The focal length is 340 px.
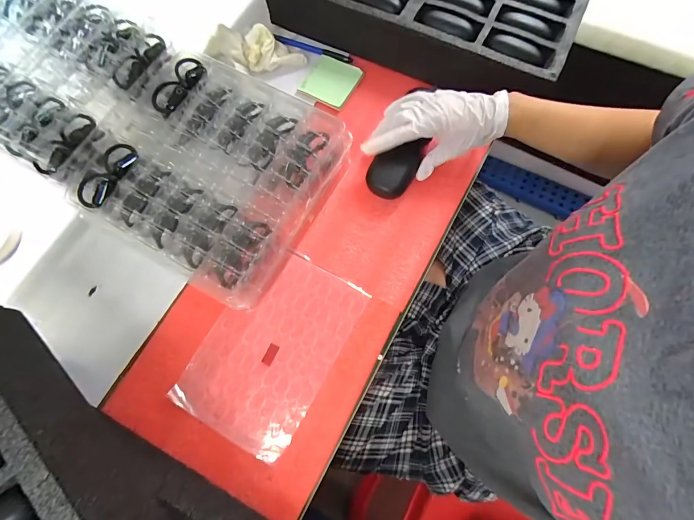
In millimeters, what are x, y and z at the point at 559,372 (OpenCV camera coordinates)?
(146, 77, 233)

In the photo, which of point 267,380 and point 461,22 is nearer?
point 267,380

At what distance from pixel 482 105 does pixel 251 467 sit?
19.98 inches

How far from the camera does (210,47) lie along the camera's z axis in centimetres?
53.6

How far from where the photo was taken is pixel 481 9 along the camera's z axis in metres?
0.484

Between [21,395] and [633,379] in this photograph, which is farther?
[21,395]

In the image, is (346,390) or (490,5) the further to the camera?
(490,5)

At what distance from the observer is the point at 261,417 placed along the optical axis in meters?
0.400

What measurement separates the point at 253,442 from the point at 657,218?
428 millimetres

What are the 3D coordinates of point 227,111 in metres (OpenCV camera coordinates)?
(-0.154, -0.191, 0.438)

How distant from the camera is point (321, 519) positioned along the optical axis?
39.89 inches

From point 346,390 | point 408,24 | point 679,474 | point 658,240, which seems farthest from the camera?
point 408,24

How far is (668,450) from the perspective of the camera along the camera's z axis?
0.171m

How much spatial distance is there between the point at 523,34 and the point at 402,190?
27.8 centimetres

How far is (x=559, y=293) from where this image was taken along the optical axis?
0.259 meters

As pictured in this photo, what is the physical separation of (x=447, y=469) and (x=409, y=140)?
477 mm

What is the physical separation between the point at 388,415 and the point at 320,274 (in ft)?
0.858

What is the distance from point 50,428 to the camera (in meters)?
0.279

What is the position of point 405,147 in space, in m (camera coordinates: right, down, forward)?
(0.075, -0.146, 0.440)

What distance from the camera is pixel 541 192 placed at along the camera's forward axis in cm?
125.6

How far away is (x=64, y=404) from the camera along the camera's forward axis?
1.061 feet

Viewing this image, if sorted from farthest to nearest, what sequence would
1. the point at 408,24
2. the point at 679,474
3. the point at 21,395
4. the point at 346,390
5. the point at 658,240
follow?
the point at 408,24, the point at 346,390, the point at 21,395, the point at 658,240, the point at 679,474

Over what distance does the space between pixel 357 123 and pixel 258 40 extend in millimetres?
199
